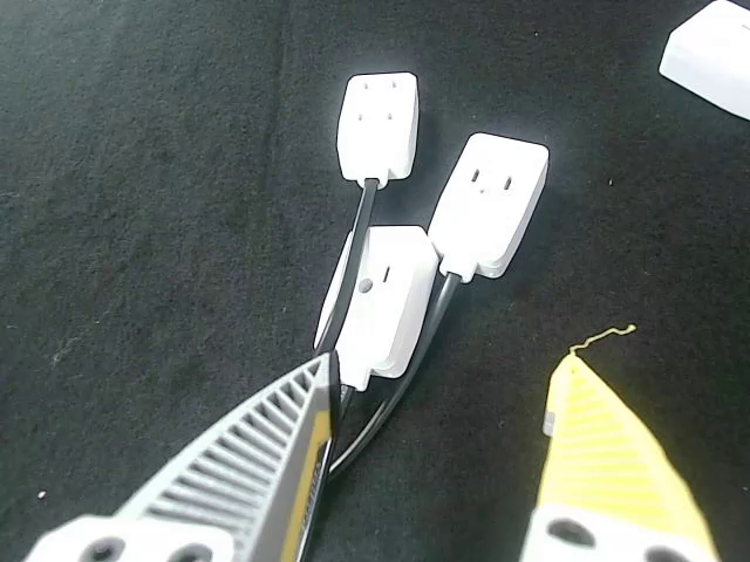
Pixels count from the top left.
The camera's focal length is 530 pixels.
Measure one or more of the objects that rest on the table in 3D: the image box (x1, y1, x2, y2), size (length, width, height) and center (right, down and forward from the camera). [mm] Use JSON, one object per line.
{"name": "white power outlet", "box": [429, 133, 548, 282], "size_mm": [54, 30, 19], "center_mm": [39, -23, 190]}

